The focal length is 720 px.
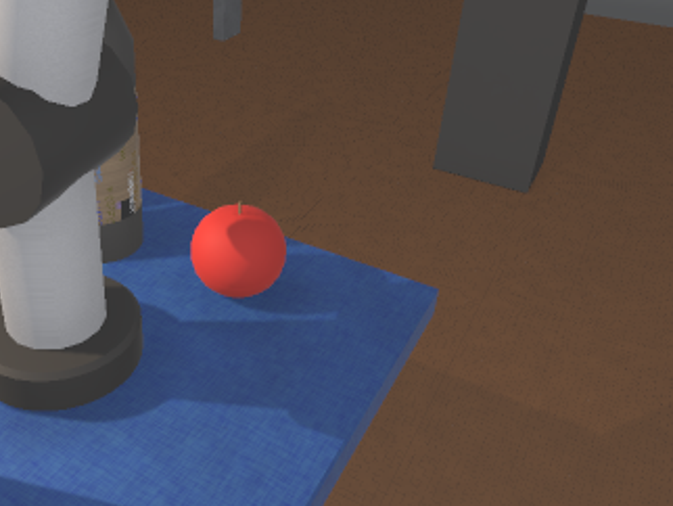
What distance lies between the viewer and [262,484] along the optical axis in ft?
1.468

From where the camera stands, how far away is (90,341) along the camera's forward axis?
479 mm

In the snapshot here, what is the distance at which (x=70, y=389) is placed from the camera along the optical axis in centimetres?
46.0

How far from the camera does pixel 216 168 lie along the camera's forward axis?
8.272 feet

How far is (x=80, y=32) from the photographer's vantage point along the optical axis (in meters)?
0.355

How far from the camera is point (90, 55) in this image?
374mm

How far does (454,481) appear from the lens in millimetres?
1536

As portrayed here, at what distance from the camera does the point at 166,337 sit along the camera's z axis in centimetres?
54.2
